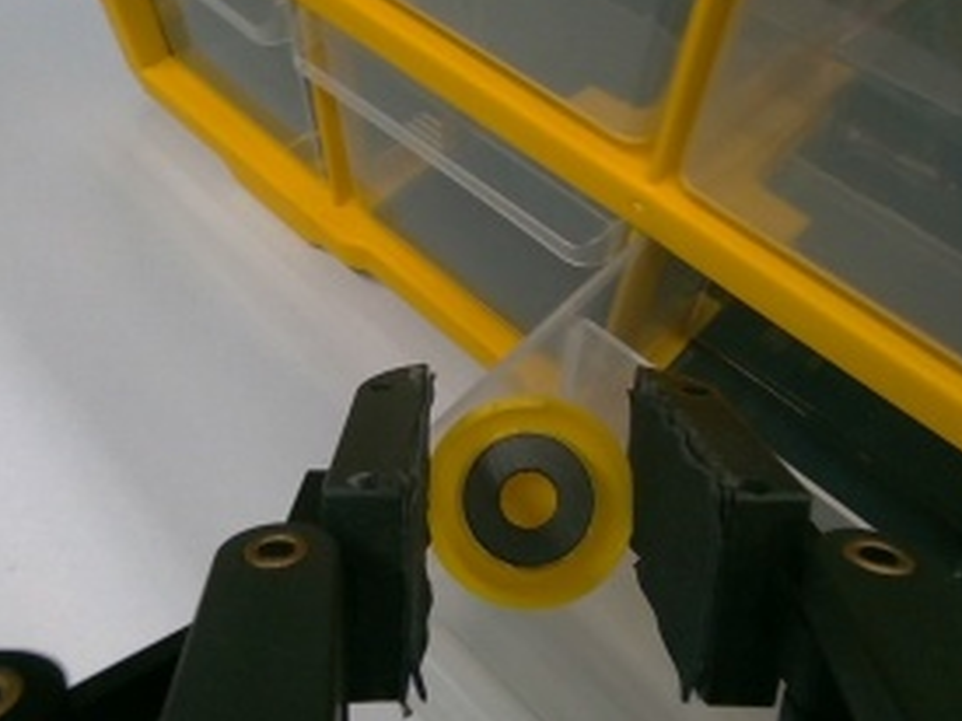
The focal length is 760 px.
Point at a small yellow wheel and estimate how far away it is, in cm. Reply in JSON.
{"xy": [529, 481], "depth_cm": 8.8}
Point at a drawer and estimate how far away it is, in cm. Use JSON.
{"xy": [498, 243], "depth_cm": 23.3}
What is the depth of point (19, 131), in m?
0.346
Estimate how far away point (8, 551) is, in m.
0.242
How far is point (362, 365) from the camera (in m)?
0.278
